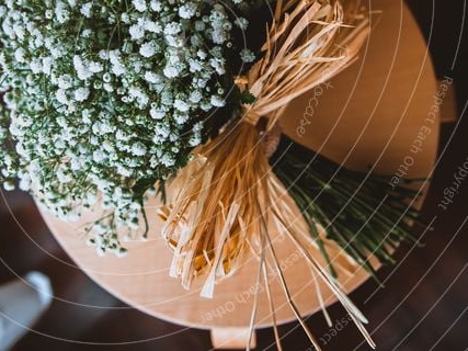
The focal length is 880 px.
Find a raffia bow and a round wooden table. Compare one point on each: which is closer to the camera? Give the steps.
Raffia bow: pixel (244, 173), depth ≈ 67.6 cm
Round wooden table: pixel (330, 128), depth ≈ 78.5 cm
Depths: 67.6 < 78.5
Closer to the camera: raffia bow
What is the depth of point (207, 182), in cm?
66.0
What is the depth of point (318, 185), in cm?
74.5
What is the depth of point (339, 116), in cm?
78.8
